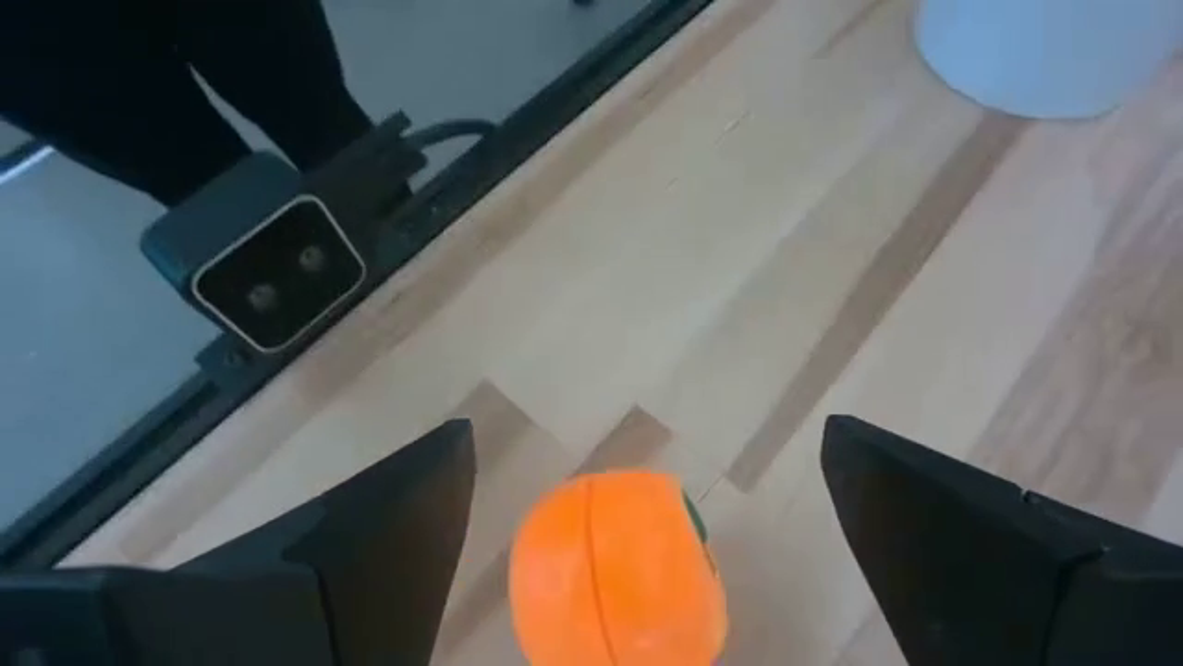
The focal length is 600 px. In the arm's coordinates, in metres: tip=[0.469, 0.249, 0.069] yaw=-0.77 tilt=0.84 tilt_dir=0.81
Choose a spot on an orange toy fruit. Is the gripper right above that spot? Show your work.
Orange toy fruit: pixel (614, 563)
Spot straight below the gripper: (640, 490)
Offset right in the image ≈ -0.007 m
Offset up in the image ≈ -0.018 m
Image right, in the arm's axes = (cos(yaw), sin(yaw)) = (cos(-0.77), sin(-0.77)) = (0.718, -0.696)
Image up, in the arm's axes = (-sin(yaw), cos(yaw)) = (0.696, 0.718)
Move = offset right * image right + offset up * image up = -0.007 * (0.718, -0.696) + (-0.018) * (0.696, 0.718) = (-0.018, -0.008) m
Goal = tip + move = (0.469, 0.249) + (-0.018, -0.008) = (0.451, 0.241) m
Length of the move = sqrt((-0.018)^2 + (-0.008)^2) = 0.01970 m
Lined up (within 0.02 m)? 0.01970 < 0.02, so yes
